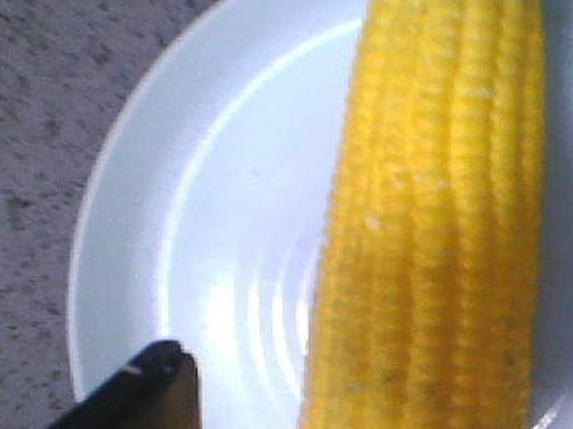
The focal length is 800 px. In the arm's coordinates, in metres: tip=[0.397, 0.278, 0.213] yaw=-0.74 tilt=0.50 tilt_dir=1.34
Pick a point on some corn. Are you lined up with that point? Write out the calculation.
Corn: at (412, 428)
Spot straight below the gripper: (476, 349)
Error right in the image ≈ -0.014 m
Error up in the image ≈ -0.016 m
Image right, in the arm's axes = (cos(yaw), sin(yaw)) = (cos(-0.74), sin(-0.74)) = (0.738, -0.674)
Image up, in the arm's axes = (-sin(yaw), cos(yaw)) = (0.674, 0.738)
Move = error right × image right + error up × image up = -0.014 × (0.738, -0.674) + (-0.016) × (0.674, 0.738) = (-0.021, -0.002) m
New position = tip + move = (0.397, 0.278) + (-0.021, -0.002) = (0.376, 0.276) m
Distance to move = √((-0.021)² + (-0.002)²) = 0.021 m
Lined up (within 0.02 m)? 0.021 ≥ 0.02, so no
